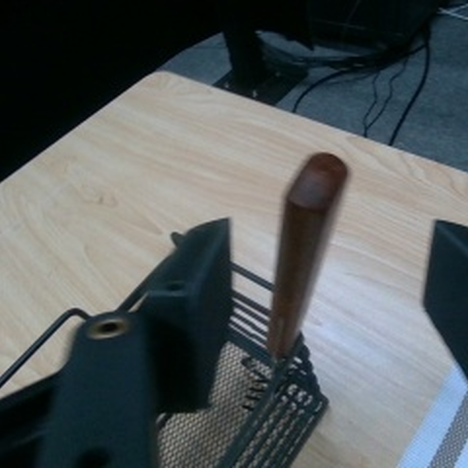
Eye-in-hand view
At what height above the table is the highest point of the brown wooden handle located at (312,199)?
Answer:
222 millimetres.
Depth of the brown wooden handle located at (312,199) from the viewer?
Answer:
87 millimetres.
